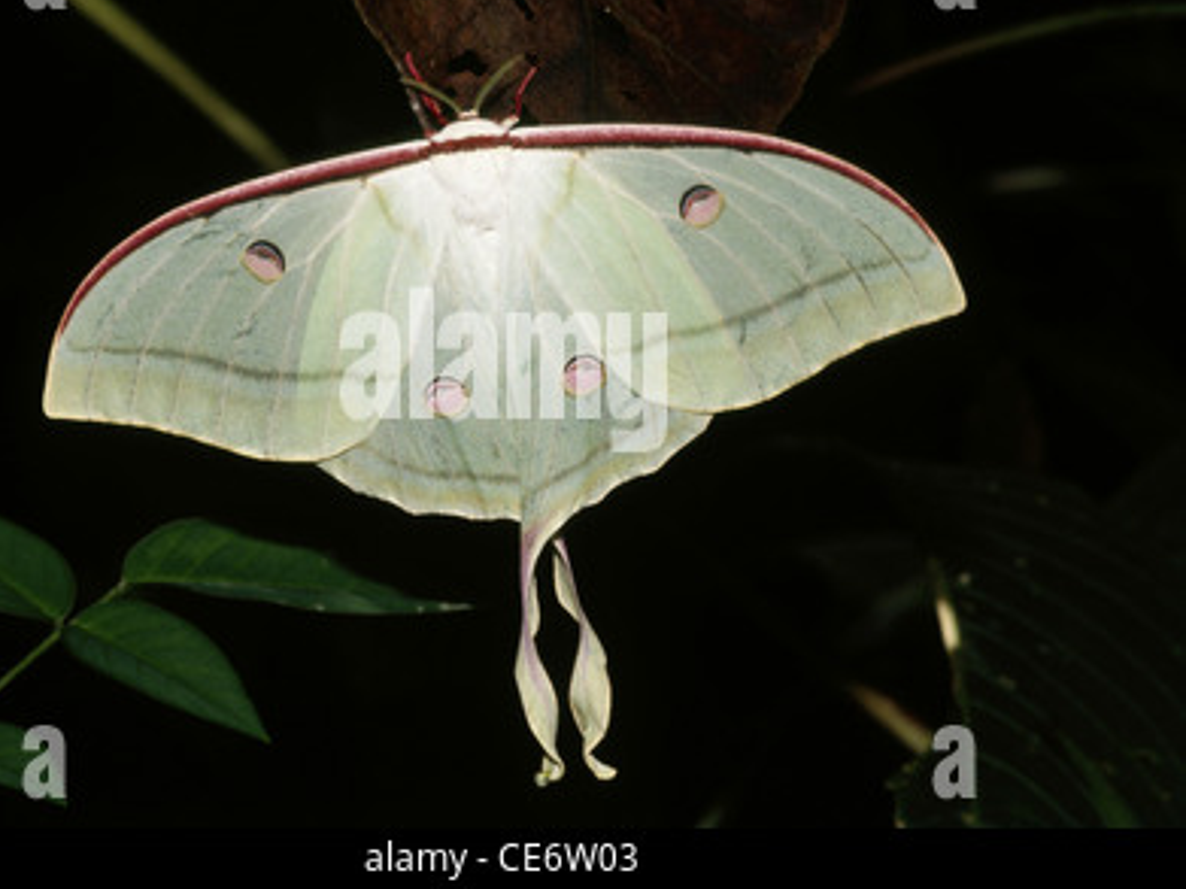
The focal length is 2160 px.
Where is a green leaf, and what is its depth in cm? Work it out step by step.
Pixel: (262, 571)
Edge pixels: (134, 547), (462, 608)
Apparent span = sqrt((462 - 134)^2 + (608 - 547)^2) = 334 px
Real span: about 4.0 cm
Depth = focal length * real span / apparent span = 2160 * 4.0 / 334 = 25.9 cm
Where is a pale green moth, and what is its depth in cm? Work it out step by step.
Pixel: (502, 323)
Edge pixels: (56, 368), (947, 277)
Apparent span = sqrt((947 - 56)^2 + (368 - 277)^2) = 896 px
Real span: about 10.4 cm
Depth = focal length * real span / apparent span = 2160 * 10.4 / 896 = 25.1 cm
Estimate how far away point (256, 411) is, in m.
0.250
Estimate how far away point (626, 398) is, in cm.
25.4
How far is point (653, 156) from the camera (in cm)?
24.4
